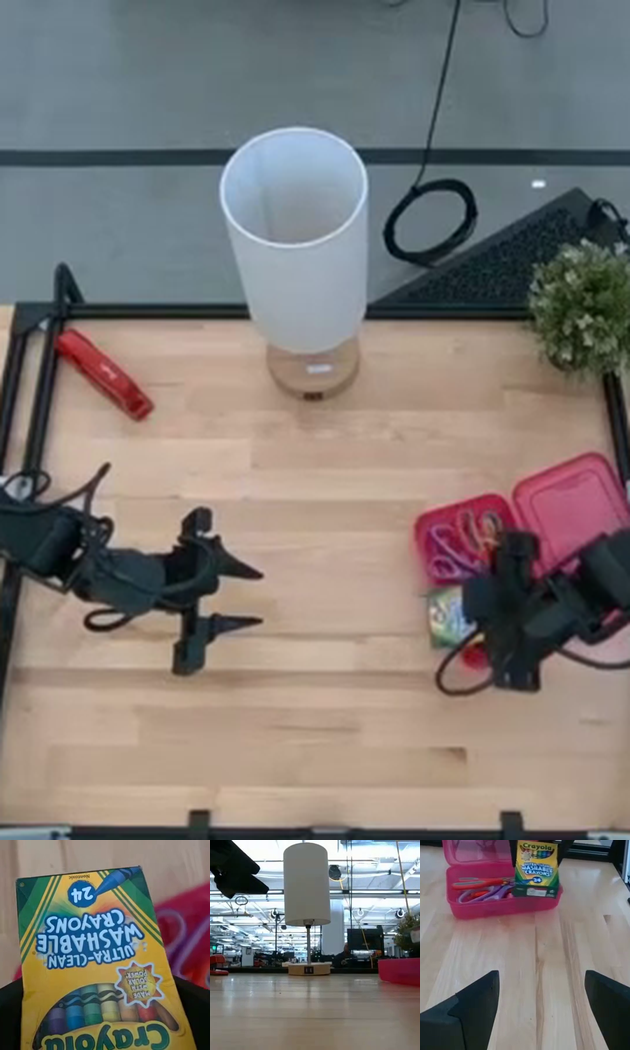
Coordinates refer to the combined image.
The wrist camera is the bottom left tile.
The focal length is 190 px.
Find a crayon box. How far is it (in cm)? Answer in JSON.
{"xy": [95, 962], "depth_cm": 8.6}
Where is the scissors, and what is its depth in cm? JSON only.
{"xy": [206, 951], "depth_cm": 16.9}
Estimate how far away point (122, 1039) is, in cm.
7.4
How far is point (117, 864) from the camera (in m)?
0.191
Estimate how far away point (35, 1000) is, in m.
0.081
